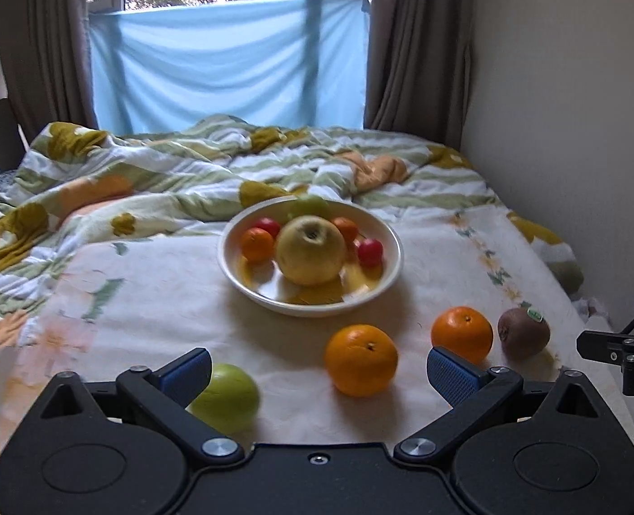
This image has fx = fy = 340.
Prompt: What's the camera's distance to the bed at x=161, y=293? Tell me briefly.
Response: Somewhere near 33.1 cm.

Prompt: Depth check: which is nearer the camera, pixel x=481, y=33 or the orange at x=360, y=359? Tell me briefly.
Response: The orange at x=360, y=359.

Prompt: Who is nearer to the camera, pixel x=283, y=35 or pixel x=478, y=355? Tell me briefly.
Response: Pixel x=478, y=355, I think.

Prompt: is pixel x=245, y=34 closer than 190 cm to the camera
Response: Yes

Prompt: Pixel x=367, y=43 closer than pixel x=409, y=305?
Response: No

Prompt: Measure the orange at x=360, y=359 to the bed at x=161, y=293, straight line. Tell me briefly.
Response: Close to 22.4 cm.

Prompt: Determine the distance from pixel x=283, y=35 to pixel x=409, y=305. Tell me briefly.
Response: Roughly 138.3 cm.

